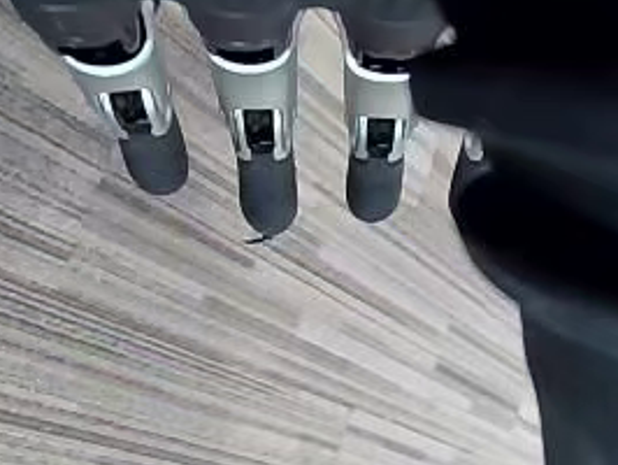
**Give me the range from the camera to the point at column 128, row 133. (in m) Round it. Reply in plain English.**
The camera sees the point at column 128, row 133 at a depth of 0.20 meters.

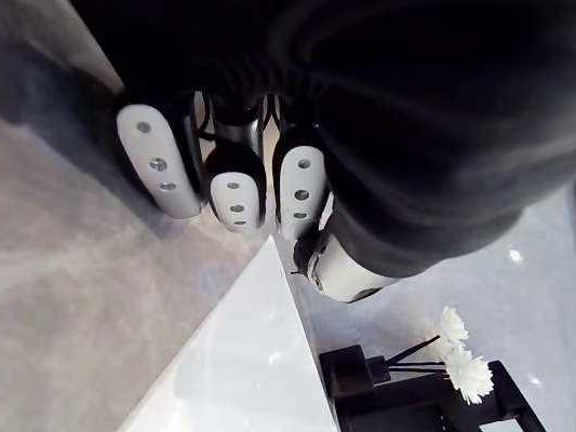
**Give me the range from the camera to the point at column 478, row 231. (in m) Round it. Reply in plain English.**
The camera sees the point at column 478, row 231 at a depth of 0.06 meters.

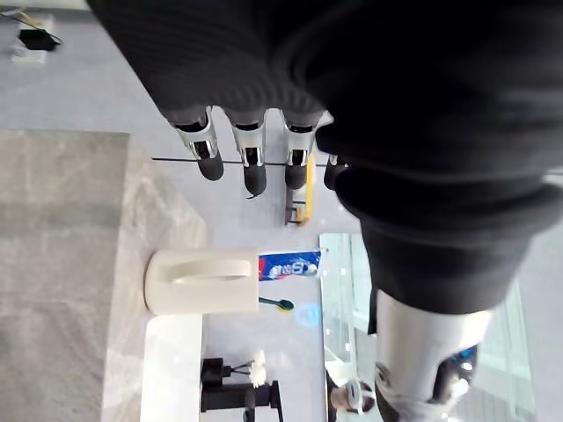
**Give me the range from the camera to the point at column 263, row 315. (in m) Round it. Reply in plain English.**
The camera sees the point at column 263, row 315 at a depth of 0.69 meters.

